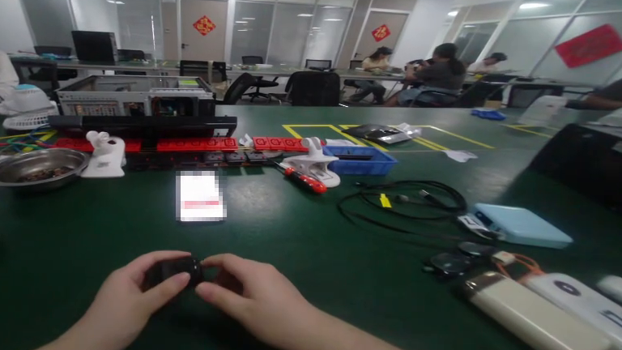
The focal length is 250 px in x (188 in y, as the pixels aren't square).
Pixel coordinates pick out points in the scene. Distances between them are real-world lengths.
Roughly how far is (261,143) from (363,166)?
242 mm

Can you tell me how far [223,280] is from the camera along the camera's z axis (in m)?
0.284

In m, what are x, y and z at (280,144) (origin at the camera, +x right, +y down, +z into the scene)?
(-0.072, -0.097, 0.636)

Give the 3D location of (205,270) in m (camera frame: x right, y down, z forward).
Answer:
(-0.113, 0.138, 0.279)

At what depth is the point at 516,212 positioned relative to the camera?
59.9 cm

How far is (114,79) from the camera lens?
0.760 meters

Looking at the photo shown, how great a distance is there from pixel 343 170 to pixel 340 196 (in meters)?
0.114

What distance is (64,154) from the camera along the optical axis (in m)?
0.384

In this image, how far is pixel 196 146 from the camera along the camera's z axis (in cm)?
55.2

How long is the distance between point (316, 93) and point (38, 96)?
1.685m

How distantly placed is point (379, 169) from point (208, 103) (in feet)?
1.545

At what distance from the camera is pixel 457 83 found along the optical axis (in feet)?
12.542

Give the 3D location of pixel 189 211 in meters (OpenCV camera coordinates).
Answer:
(-0.193, 0.084, 0.393)

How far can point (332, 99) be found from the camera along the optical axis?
75.68 inches

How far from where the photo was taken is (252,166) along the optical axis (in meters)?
0.598

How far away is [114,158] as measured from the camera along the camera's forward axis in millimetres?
441
